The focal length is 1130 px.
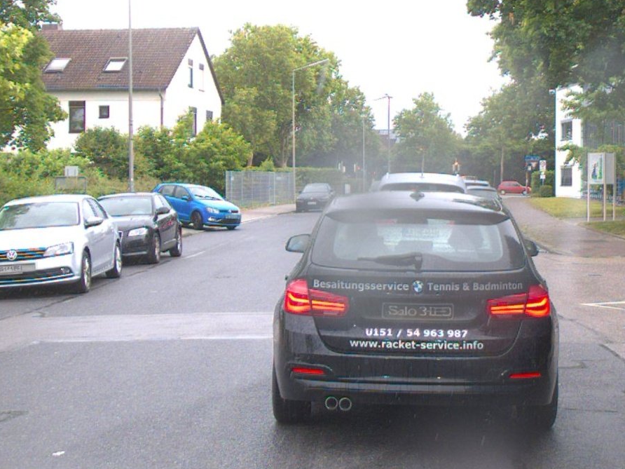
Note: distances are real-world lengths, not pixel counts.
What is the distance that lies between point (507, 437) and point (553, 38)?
25826mm

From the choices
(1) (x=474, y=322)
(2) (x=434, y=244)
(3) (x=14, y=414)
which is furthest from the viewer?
(3) (x=14, y=414)

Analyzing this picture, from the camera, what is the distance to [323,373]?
6296mm

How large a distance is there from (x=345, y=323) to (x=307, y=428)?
583 mm

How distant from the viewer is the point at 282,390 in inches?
257

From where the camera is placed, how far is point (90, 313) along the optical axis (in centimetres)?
1387

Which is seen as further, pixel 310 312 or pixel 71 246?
pixel 71 246

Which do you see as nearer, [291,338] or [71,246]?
[291,338]

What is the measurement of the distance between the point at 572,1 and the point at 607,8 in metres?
1.33

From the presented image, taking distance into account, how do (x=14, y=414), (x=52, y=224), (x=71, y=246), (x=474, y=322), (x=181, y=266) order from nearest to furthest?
(x=474, y=322), (x=14, y=414), (x=71, y=246), (x=52, y=224), (x=181, y=266)

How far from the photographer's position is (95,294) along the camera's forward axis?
1651 centimetres

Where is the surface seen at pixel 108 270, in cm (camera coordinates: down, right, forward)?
(56, -334, 1879)

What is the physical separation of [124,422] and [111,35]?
63742 millimetres

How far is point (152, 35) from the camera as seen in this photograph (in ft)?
224

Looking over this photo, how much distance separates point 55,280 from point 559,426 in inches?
448

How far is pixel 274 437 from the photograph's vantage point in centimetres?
620

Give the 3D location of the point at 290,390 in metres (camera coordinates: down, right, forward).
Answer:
(0.82, -0.12, 6.33)

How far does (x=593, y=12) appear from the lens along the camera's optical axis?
31961 mm

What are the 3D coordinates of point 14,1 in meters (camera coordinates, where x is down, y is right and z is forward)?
(-6.49, -8.69, 33.21)

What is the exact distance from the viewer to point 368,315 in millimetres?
6304

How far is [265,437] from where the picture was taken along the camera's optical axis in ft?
20.4

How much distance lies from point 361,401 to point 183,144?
52229mm

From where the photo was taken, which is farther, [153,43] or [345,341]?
[153,43]
